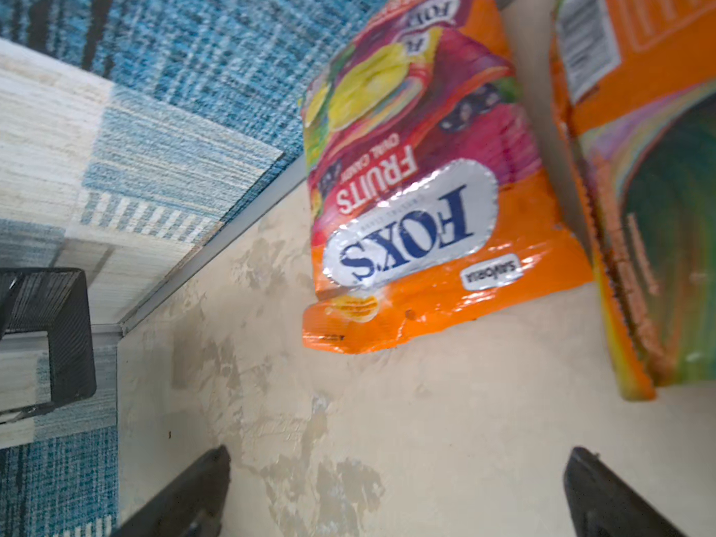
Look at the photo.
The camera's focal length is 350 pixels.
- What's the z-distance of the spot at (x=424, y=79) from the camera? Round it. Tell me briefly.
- It's 14 centimetres away.
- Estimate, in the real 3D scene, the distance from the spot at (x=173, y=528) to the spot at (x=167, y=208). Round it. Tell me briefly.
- The distance is about 33 centimetres.
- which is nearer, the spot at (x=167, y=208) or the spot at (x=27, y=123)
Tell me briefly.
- Should be the spot at (x=27, y=123).
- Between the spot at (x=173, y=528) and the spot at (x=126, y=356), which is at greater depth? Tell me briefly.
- The spot at (x=126, y=356), by depth.
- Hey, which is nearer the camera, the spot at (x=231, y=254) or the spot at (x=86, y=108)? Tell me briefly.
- the spot at (x=86, y=108)
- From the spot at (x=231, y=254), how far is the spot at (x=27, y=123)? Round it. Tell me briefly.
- approx 15 centimetres
